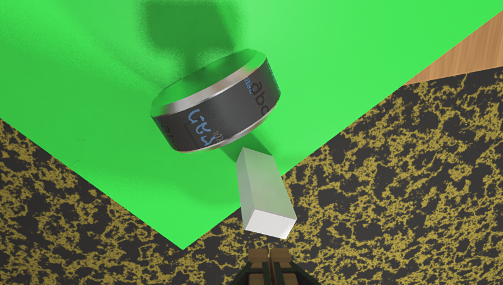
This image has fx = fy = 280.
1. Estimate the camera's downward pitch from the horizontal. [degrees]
roughly 64°
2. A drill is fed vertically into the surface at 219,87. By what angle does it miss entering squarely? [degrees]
roughly 46°
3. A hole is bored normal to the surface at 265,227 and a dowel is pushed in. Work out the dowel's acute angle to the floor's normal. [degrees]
roughly 0°
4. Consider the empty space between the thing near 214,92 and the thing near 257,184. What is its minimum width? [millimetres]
roughly 43 mm
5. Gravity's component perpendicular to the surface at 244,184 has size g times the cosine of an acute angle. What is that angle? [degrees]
roughly 90°
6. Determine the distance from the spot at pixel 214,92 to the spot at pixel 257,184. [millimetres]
roughly 83 mm
